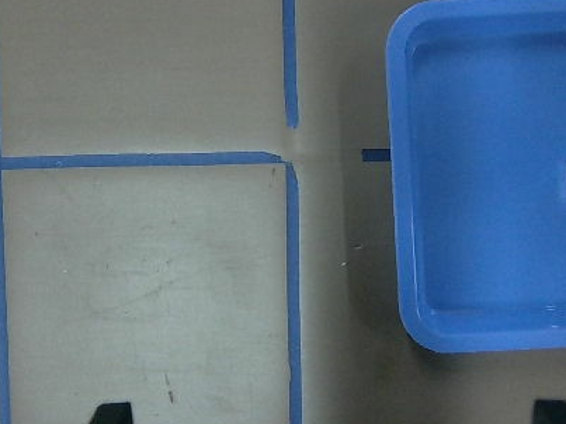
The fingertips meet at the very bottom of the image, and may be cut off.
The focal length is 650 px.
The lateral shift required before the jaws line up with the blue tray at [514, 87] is 6.5in right.
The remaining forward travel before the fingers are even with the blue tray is 14.6in.
